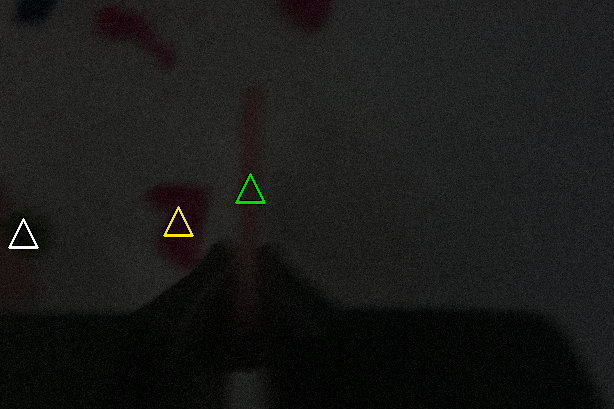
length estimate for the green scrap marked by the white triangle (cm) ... 5
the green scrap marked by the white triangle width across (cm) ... 3
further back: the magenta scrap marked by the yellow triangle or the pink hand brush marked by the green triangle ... magenta scrap
